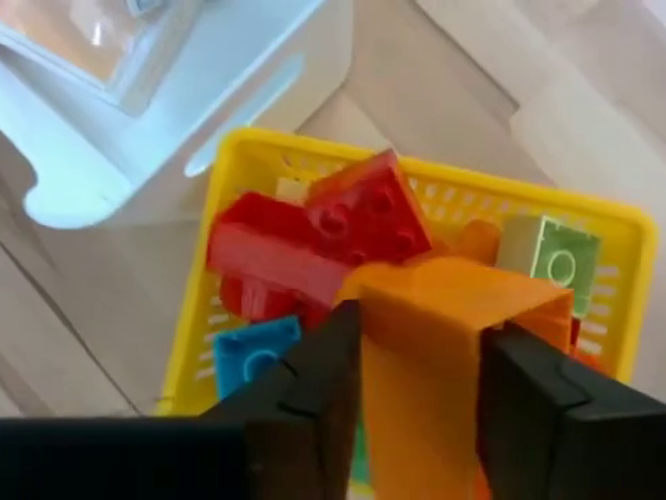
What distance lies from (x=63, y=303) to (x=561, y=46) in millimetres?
267

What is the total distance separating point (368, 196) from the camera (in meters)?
0.134

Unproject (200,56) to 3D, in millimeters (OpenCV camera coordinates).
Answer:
(-62, -92, 219)

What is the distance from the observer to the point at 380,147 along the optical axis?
0.211 metres

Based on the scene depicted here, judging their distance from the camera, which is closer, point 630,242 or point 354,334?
point 354,334

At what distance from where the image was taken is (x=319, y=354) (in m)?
0.076

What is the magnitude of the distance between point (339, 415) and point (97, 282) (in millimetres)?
192

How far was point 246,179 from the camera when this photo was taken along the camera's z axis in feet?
0.554

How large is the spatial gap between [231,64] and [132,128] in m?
0.056

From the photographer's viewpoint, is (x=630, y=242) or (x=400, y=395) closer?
(x=400, y=395)

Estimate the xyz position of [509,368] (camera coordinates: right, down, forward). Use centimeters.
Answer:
(2.9, 1.9, 7.1)

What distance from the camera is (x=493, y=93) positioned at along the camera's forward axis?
8.06 inches

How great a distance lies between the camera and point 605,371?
145mm

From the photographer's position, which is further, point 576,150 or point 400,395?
point 576,150

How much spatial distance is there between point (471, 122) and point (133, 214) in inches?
5.80

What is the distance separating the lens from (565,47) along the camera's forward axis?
201mm

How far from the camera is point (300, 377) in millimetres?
69

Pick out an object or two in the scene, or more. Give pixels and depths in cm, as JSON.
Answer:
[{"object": "red blocks", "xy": [294, 243], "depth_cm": 14.3}]
